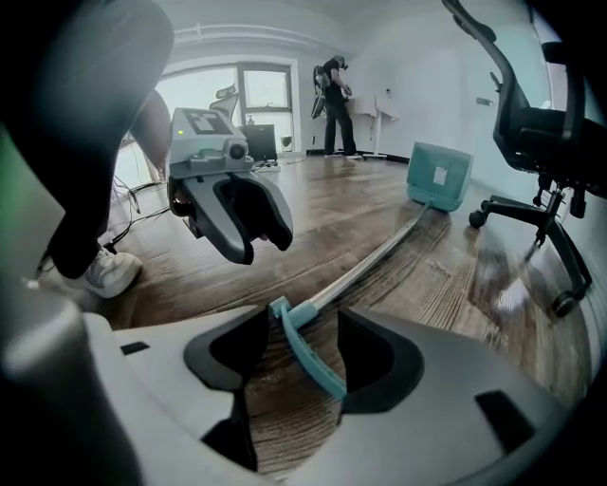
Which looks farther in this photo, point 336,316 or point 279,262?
point 279,262

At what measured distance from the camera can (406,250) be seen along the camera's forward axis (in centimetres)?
24.9

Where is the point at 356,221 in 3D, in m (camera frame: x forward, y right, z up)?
(0.350, 0.135, 0.043)

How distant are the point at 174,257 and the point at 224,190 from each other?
0.251 meters

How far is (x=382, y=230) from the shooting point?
313 millimetres

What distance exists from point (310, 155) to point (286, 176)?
202.7 centimetres

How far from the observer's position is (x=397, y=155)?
73.93 inches

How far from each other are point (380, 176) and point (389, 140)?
70.48 inches

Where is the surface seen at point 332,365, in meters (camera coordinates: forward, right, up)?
(0.113, 0.029, -0.126)

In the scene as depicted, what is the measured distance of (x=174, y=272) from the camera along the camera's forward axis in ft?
0.718

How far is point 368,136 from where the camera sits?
215.2 centimetres

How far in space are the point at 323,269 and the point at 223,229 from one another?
6.49 inches

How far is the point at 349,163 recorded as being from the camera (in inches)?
54.03

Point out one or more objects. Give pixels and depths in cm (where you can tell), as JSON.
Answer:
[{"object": "teal pan", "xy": [439, 176]}, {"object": "pale metal pole", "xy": [375, 253], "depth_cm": 21.6}]

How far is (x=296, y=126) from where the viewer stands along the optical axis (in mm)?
2305

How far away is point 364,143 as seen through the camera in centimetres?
230.1

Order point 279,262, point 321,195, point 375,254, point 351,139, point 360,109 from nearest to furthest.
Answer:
point 375,254
point 279,262
point 321,195
point 360,109
point 351,139

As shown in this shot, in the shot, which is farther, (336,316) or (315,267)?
(315,267)
